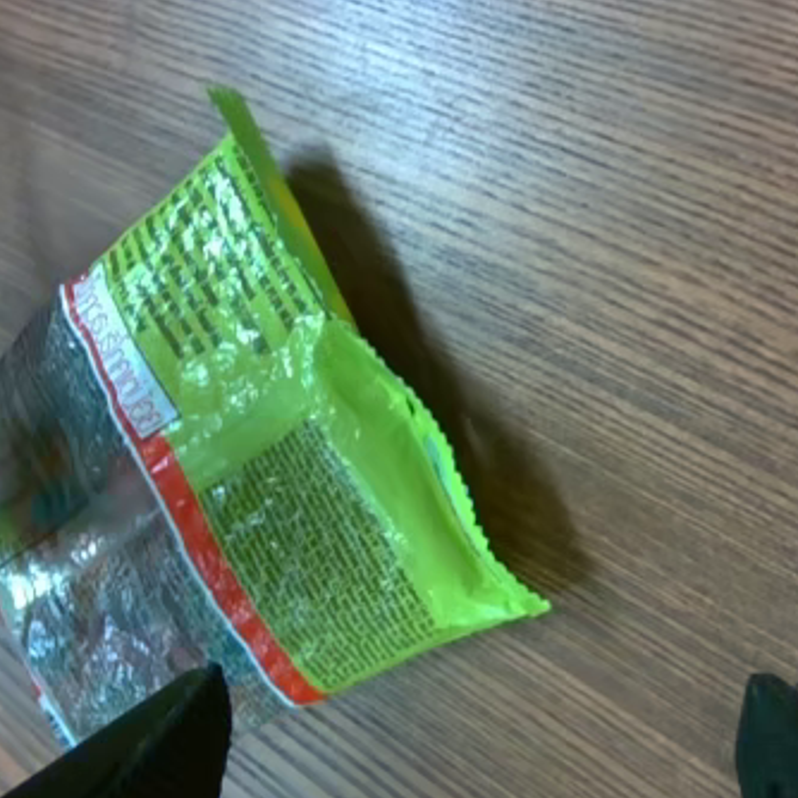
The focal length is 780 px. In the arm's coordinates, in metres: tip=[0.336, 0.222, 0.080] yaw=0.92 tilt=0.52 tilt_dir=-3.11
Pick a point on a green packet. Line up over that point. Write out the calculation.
Green packet: at (211, 507)
Going straight down, the gripper lands at: (619, 561)
Gap right in the image ≈ -0.094 m
Gap up in the image ≈ 0.011 m
Image right, in the arm's axes = (cos(yaw), sin(yaw)) = (cos(0.92), sin(0.92)) = (0.606, 0.796)
Image up, in the arm's axes = (-sin(yaw), cos(yaw)) = (-0.796, 0.606)
Move = gap right · image right + gap up · image up = -0.094 · (0.606, 0.796) + 0.011 · (-0.796, 0.606) = (-0.066, -0.068) m
New position = tip + move = (0.336, 0.222) + (-0.066, -0.068) = (0.270, 0.154) m
Distance to move = √((-0.066)² + (-0.068)²) = 0.095 m
Already lined up (within 0.02 m)? 0.095 ≥ 0.02, so no
